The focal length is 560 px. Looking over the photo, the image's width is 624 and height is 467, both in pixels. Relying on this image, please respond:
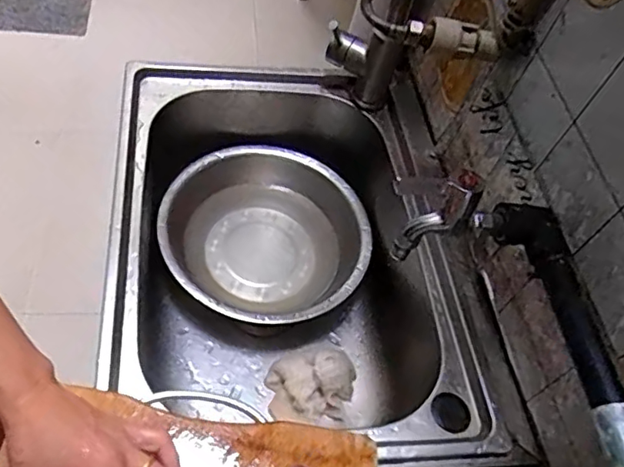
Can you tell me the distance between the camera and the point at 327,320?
30.12 inches

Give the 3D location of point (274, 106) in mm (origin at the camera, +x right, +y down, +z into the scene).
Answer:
(-55, -183, 814)

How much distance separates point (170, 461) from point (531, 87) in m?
0.447

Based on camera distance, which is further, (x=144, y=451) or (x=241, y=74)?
(x=241, y=74)

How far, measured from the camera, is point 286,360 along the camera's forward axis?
698 mm

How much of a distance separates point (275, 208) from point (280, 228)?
33 millimetres

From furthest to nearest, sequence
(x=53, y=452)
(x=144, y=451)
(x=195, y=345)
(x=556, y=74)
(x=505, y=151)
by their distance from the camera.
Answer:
(x=195, y=345) > (x=505, y=151) > (x=556, y=74) > (x=144, y=451) > (x=53, y=452)

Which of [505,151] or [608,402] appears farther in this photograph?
[505,151]

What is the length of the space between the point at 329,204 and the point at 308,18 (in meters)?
1.391

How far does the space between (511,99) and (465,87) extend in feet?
0.341

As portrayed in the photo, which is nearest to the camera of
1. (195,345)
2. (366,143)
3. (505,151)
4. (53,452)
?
(53,452)

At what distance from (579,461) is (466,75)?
40.3 centimetres

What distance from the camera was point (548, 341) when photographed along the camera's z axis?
51.7cm

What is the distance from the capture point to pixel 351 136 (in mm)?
804

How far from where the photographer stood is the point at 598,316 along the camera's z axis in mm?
455

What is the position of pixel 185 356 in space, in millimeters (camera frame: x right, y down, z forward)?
(-159, 154, 698)

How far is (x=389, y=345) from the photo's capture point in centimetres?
74.5

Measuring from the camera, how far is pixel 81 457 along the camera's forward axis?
0.373m

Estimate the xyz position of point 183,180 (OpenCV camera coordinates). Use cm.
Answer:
(-17.6, -7.3, 76.1)

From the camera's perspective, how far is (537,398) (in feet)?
1.752

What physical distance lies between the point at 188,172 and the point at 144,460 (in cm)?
44.8

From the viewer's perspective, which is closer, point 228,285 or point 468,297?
point 468,297

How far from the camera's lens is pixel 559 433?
504 mm
